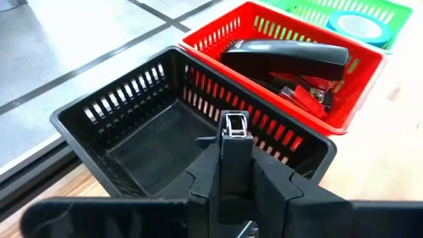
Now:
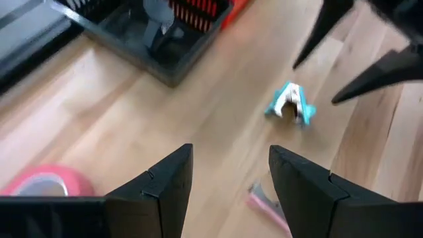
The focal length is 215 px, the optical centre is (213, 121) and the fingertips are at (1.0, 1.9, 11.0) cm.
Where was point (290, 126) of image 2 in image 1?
out of view
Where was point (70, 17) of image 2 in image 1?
[69, 146]
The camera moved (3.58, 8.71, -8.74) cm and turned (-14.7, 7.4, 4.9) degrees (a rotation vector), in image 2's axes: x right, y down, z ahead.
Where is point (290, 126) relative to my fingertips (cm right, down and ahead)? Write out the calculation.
In image 1: out of view, so can't triangulate
Depth by eye ≈ 23.4 cm
Right of the camera = (x − centre x) × depth / focal length = (290 − 213) × 23.4 / 215 = 8.4 cm
Down from the camera = (y − centre y) × depth / focal length = (126 − 121) × 23.4 / 215 = 0.5 cm
From the fingertips = (right, down, depth) − fingertips = (8.4, 0.5, 23.4) − (1.0, 1.9, 11.0) = (7.4, -1.4, 12.4) cm
If I closed now, would that point be between the fingertips? no
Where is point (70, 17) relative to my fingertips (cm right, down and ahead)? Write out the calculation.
In image 1: (69, 146)
Lens distortion: small
With the camera's turn undone = (69, 146) rotated by (14.7, -7.4, -4.9) degrees = (26, 105)
Parallax in y = 105 − 17 = 88 px
Pixels from centre = 105 − 121 = -16 px
Depth = (focal length × move down − pixels from centre × move ahead) / parallax = (215 × 8.71 − (-16) × (-8.74)) / 88 = (1872.65 − 139.84) / 88 = 1732.81 / 88 = 19.7 cm
Right of the camera ≈ -13.3 cm
Down from the camera ≈ -9.7 cm
From the fingertips = (right, down, depth) − fingertips = (-13.3, -9.7, 19.7) − (1.0, 1.9, 11.0) = (-14.3, -11.6, 8.7) cm
If I closed now, would that point be between the fingertips? no
